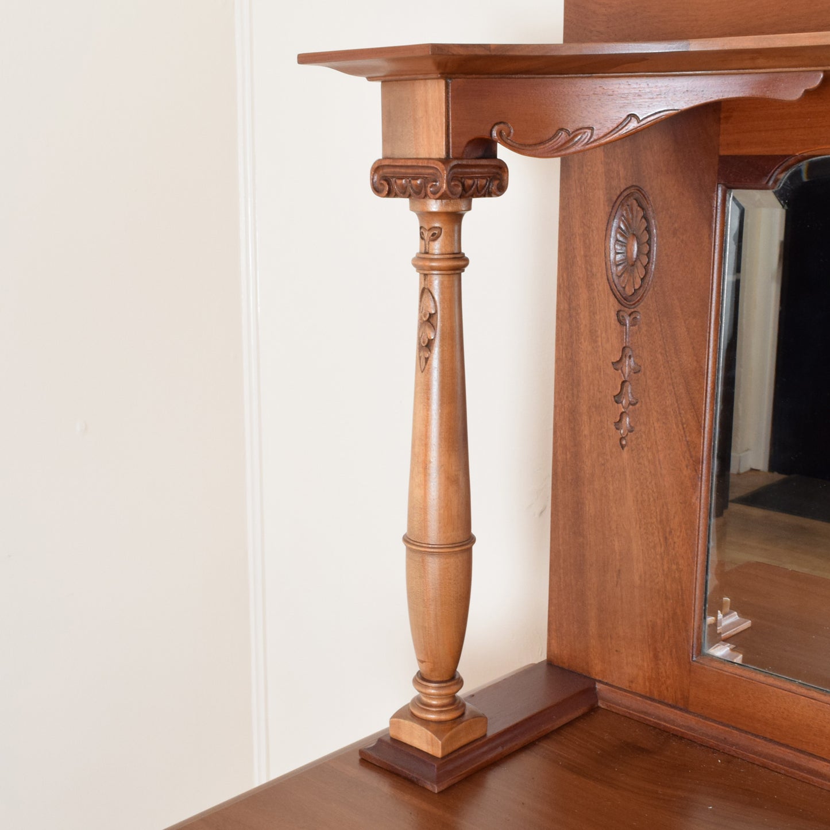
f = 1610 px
how about the carved rosette medallion at pixel <630, 286>, is it farther than 2 m from the camera
Reply YES or NO.

NO

quick q: the tapered column shaft at pixel <437, 445> under 2 m from the cam? Reply YES or NO.

YES

How far is the carved scroll bracket from me, looking through this camera? Give it in m.

Depth: 1.26 m.

What's the distance to the column base at pixel <506, 725> from the camera position? Give it in m.

Looks like 1.41 m.

Looking at this photo, would you say the spot at pixel <791, 516> is nearer to the camera than the spot at pixel <796, 78>? Reply YES or NO.

NO

